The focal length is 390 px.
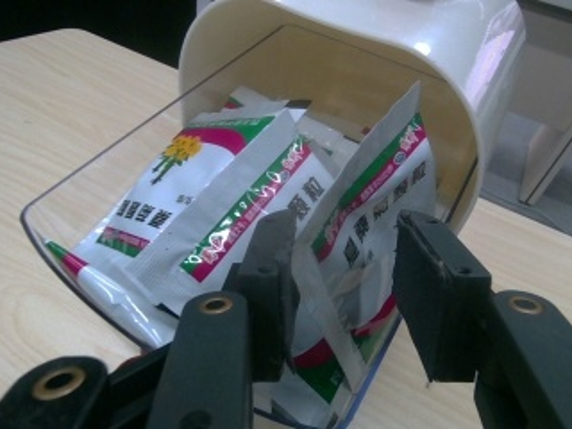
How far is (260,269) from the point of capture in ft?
0.243

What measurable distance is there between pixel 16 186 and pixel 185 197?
0.285m

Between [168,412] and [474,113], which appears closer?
[168,412]

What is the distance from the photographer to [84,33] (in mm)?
580

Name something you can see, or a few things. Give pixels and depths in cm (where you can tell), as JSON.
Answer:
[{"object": "upright white-and-green foil sachet", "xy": [370, 222]}, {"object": "white bin", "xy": [458, 81], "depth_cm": 11.2}]

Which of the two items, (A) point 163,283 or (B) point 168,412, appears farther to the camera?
(A) point 163,283

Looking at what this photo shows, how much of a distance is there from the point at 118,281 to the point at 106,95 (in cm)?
42.6

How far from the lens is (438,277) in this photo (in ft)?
0.234

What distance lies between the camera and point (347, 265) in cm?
11.5

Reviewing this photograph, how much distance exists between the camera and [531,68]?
48.48 inches

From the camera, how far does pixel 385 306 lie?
0.114 meters

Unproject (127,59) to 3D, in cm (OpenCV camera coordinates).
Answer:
(-21.3, -21.0, 53.9)

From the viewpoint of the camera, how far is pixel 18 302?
10.52 inches

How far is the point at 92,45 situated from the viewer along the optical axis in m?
0.555

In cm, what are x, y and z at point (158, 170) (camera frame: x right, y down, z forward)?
(-4.9, -1.7, 15.3)

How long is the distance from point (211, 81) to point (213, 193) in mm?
88

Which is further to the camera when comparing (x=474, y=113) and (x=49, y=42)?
(x=49, y=42)

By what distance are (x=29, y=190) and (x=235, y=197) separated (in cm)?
30.6
